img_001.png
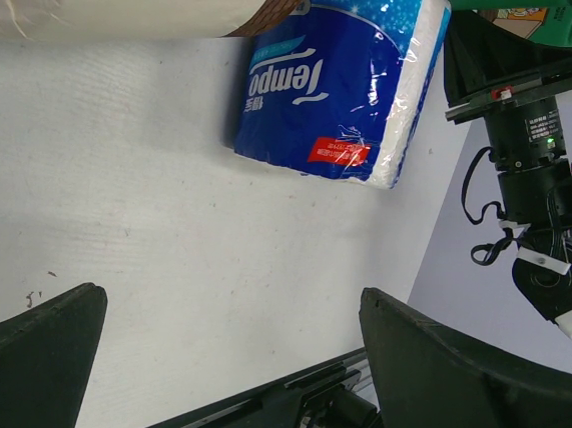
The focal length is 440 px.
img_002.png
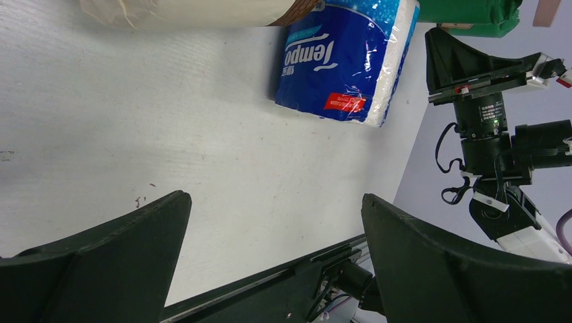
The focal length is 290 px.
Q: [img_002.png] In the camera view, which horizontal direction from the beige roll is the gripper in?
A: right
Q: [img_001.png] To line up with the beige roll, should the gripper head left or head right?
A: left
